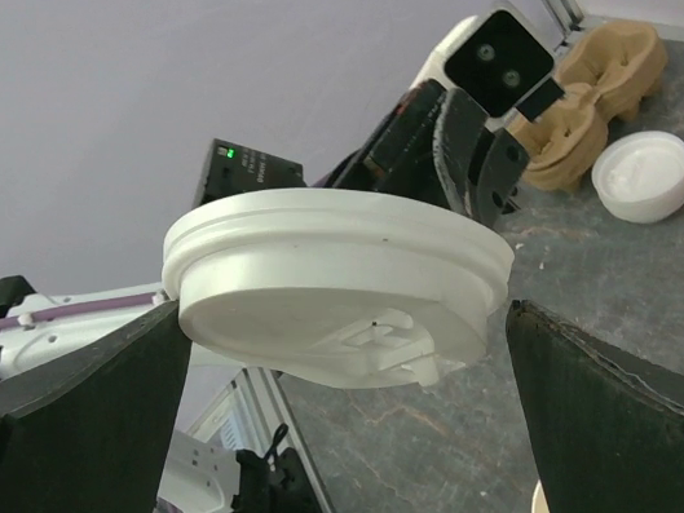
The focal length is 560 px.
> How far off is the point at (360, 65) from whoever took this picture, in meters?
Depth: 0.782 meters.
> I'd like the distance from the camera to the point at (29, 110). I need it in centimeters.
The depth is 66.1 centimeters.
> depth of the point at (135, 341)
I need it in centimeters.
11.3 centimeters from the camera.
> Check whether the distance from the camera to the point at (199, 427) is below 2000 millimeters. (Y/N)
Y
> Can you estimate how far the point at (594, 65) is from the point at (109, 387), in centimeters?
approx 71.0 centimeters
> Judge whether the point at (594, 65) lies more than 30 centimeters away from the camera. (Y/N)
Y
